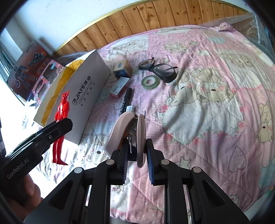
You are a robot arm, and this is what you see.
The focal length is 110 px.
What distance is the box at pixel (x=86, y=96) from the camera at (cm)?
The box at pixel (x=86, y=96) sits about 29.9 cm away.
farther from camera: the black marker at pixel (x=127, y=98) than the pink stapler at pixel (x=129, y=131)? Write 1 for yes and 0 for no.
1
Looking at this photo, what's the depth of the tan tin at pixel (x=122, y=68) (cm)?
Close to 30.8 cm.
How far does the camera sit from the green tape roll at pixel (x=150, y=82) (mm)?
Estimated at 289 mm.
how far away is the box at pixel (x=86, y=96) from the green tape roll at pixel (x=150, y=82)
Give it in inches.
Looks like 7.8 in.
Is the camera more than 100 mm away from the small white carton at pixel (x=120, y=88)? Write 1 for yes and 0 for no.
1
